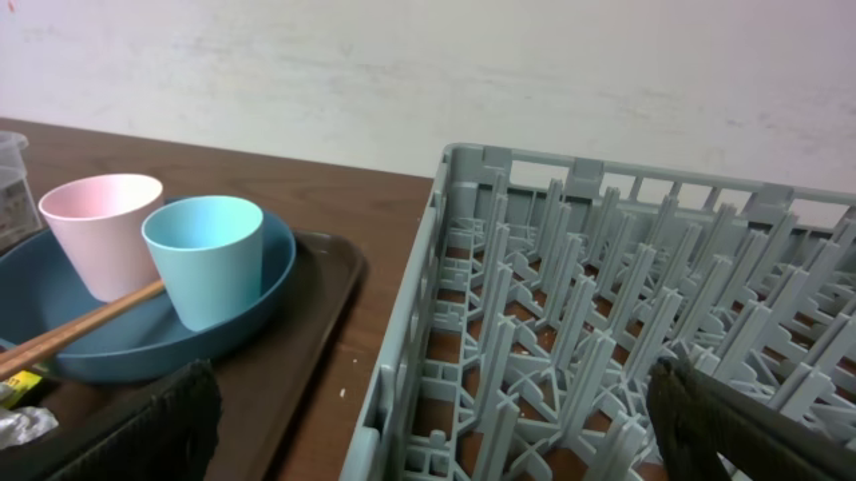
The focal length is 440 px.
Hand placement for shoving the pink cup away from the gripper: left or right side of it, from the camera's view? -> right
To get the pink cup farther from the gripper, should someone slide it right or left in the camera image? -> left
